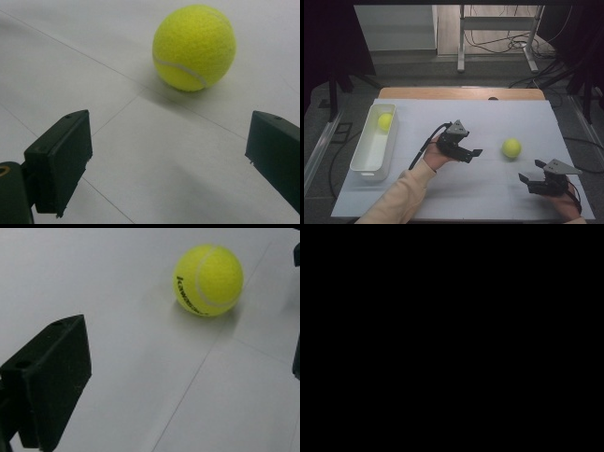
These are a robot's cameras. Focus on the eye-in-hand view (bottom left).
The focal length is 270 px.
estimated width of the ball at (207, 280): 0.063 m
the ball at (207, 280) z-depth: 0.225 m
